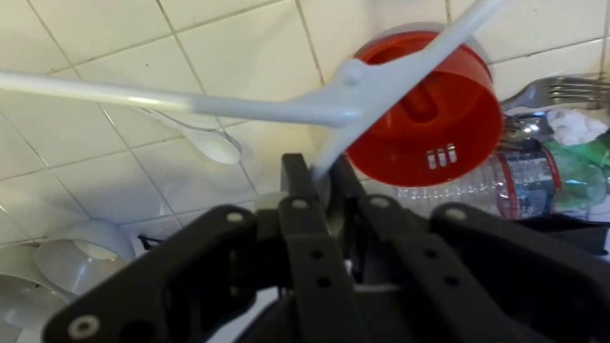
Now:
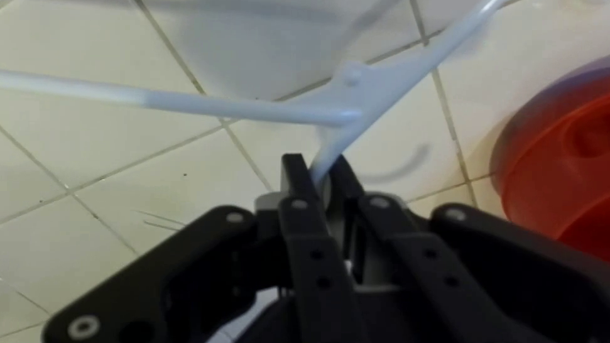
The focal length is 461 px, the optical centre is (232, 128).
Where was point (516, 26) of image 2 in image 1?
out of view
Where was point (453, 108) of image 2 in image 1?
[316, 44]
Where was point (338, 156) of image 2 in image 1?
on the gripper
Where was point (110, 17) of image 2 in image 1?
out of view
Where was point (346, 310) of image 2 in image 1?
on the gripper
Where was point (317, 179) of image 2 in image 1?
on the gripper
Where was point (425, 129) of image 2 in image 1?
[299, 56]
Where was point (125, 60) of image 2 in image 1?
out of view
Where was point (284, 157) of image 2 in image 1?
on the gripper
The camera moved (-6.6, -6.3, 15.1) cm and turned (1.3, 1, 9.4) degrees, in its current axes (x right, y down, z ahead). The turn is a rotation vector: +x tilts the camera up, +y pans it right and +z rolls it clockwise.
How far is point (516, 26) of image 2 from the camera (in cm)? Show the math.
Same point in image 1: out of view, so can't triangulate
Estimated depth ≈ 21.8 cm
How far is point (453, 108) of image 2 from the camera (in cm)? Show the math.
Same point in image 1: (316, 44)
Lens distortion: small
With the camera's turn undone = (316, 44) rotated by (-1.3, -1, -9.4) degrees = (294, 43)
Parallax in x = 294 − 453 = -159 px
Pixels from centre = 294 − 232 = 62 px
Depth = (focal length × move right − pixels from centre × move ahead) / parallax = (461 × (-6.6) − 62 × 15.1) / (-159) = (-3042.6 − 936.2) / (-159) = -3978.8 / (-159) = 25.0 cm
